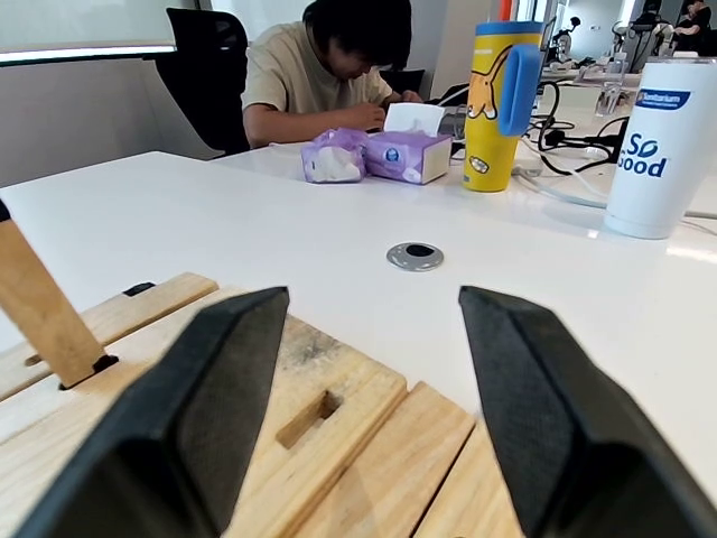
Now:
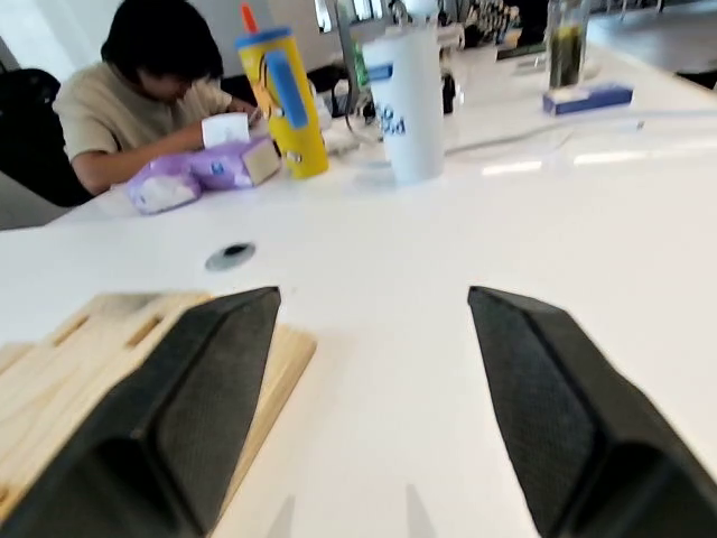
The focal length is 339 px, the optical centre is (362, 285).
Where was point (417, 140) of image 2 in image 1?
[666, 190]
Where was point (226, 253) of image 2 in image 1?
[410, 251]
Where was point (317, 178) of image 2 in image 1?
[494, 196]
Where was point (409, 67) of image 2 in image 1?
[705, 104]
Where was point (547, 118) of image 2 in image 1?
out of view
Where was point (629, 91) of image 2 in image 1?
out of view
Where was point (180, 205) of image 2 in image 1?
[343, 182]
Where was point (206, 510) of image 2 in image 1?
on the gripper
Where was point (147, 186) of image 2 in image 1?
[321, 154]
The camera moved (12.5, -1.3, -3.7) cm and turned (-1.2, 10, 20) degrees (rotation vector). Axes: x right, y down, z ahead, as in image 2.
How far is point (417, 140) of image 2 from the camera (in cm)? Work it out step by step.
Same point in image 1: (666, 190)
Lens distortion: small
Without the rotation = (666, 190) rotated by (1.2, -10, -20) degrees = (532, 115)
Shift in x = 532 - 417 = 115 px
Pixels from centre = 532 - 362 = 170 px
Depth = (focal length · move right - pixels from centre · move ahead) / shift = (339 · 12.5 - 170 · (-3.7)) / 115 = (4237.5 - (-629)) / 115 = 4866.5 / 115 = 42.3 cm
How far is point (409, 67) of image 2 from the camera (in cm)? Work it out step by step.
Same point in image 1: (705, 104)
Lens distortion: too large to triangulate
Depth by eye ≈ 36.8 cm
